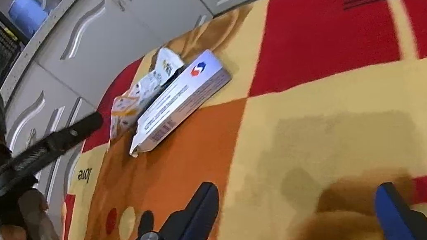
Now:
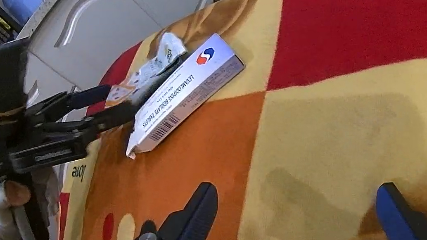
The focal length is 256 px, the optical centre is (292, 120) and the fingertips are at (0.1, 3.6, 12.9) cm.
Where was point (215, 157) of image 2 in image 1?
[204, 155]
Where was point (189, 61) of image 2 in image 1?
[184, 73]
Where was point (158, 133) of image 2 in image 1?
[157, 134]
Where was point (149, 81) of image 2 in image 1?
[151, 93]
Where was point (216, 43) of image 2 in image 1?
[208, 58]
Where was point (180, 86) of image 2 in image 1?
[176, 95]
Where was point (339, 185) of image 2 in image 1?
[307, 176]
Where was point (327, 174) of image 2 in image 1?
[295, 167]
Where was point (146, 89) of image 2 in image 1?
[148, 99]
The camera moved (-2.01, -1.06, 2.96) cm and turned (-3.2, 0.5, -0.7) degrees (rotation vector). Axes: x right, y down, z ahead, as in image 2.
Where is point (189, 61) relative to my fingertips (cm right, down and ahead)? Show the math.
In image 1: (184, 73)
Lens distortion: too large to triangulate
Depth ~ 20.8 cm
Right of the camera ~ -9.1 cm
Down from the camera ~ -5.3 cm
Offset = (right, down, depth) - fingertips = (-9.1, -5.3, 20.8) - (0.1, 3.6, 12.9) = (-9.2, -8.9, 7.9) cm
Between the fingers? no
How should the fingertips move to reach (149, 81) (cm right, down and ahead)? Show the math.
In image 1: (151, 93)
Lens distortion: too large to triangulate
Depth ~ 21.9 cm
Right of the camera ~ -13.9 cm
Down from the camera ~ -3.8 cm
Offset = (right, down, depth) - fingertips = (-13.9, -3.8, 21.9) - (0.1, 3.6, 12.9) = (-14.0, -7.4, 9.0) cm
Between the fingers? no
